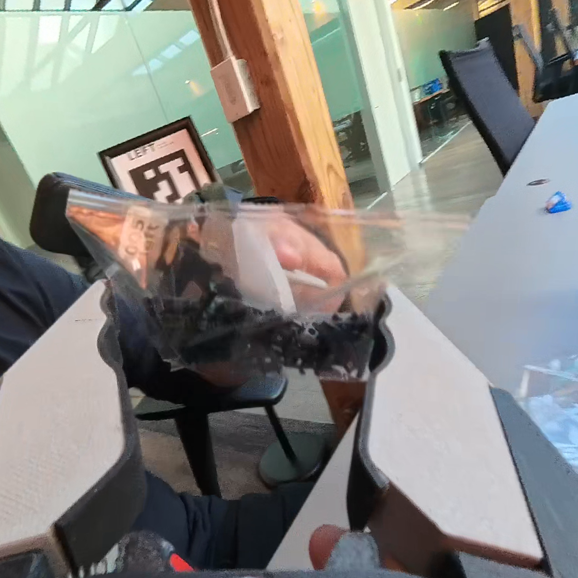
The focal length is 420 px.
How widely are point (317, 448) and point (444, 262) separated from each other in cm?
93.7

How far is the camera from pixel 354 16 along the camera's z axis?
4597 mm

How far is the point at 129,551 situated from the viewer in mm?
53

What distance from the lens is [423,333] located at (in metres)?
0.108

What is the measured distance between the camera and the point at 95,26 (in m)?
2.135

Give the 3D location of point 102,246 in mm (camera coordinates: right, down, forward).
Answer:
(-61, -13, 130)

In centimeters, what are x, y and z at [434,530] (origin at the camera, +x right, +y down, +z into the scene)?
(2.1, 3.6, 6.2)

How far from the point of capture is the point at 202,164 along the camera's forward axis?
3.386 feet

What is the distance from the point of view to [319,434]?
1.403 metres

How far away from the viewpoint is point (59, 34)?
6.505 ft

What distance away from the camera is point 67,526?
0.056 metres

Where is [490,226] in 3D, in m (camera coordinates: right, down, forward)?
(0.287, -0.085, 0.648)

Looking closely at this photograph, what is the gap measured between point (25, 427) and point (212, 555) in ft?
1.428

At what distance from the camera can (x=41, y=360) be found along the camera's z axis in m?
0.088
